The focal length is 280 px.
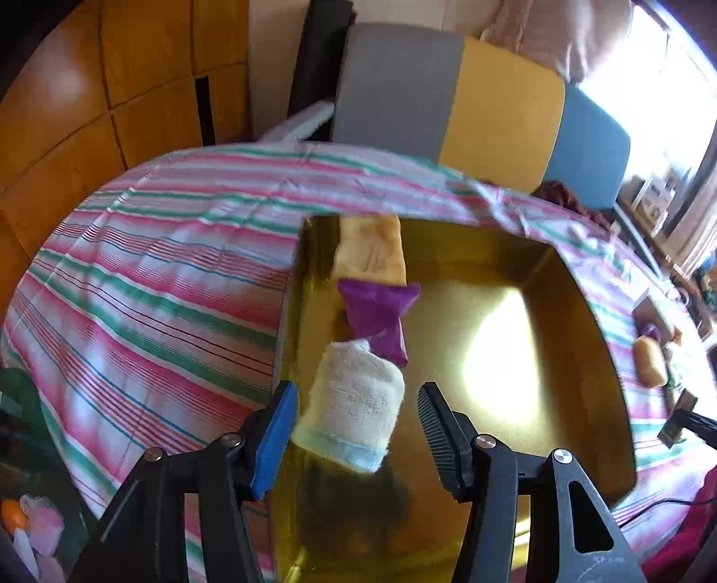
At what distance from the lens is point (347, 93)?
687 millimetres

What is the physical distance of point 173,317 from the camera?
0.708 feet

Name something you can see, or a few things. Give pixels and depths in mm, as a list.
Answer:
- tray [515, 268]: 280 mm

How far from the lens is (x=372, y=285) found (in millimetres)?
193

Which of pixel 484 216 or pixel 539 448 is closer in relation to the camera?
pixel 539 448

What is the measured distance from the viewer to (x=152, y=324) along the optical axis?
20.9 centimetres

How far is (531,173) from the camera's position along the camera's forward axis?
71.0 centimetres

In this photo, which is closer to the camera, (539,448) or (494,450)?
(494,450)

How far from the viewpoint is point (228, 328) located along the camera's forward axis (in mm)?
216

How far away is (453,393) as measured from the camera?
0.200 metres

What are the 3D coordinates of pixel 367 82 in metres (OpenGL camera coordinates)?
(0.034, 0.737, -0.650)

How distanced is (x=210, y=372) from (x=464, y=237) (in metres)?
0.261

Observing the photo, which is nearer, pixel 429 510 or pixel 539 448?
pixel 429 510

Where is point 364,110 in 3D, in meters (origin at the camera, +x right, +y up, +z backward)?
(0.028, 0.662, -0.718)

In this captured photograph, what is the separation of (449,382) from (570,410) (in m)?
0.136

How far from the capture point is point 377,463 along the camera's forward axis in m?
0.135

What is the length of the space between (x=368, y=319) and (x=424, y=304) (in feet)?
0.280

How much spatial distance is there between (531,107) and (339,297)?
0.922 meters
